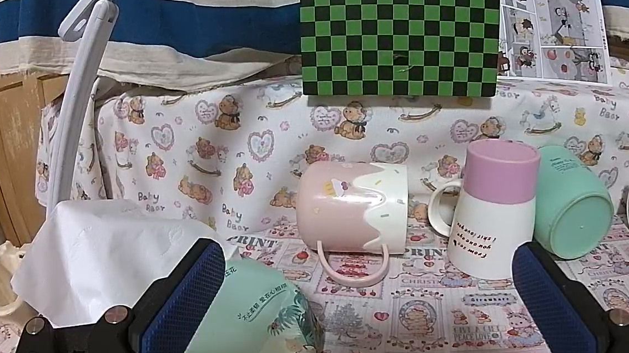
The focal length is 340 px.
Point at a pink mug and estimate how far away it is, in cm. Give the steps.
Location: (351, 211)
Edge pixels: (297, 222), (406, 226)
Size in pixels = sqrt((406 - 297)**2 + (226 - 222)**2) = 109 px
Physical size ~ 9.1 cm
Depth = focal length * physical size / size in pixels = 340 * 9.1 / 109 = 28.4 cm
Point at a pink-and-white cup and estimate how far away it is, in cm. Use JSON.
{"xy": [490, 211], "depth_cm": 25.4}
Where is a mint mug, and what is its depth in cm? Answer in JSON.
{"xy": [573, 211], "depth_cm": 25.1}
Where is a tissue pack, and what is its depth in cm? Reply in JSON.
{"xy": [235, 350], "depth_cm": 14.4}
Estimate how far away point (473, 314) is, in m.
0.224
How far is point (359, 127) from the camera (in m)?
0.318
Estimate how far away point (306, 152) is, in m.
0.328
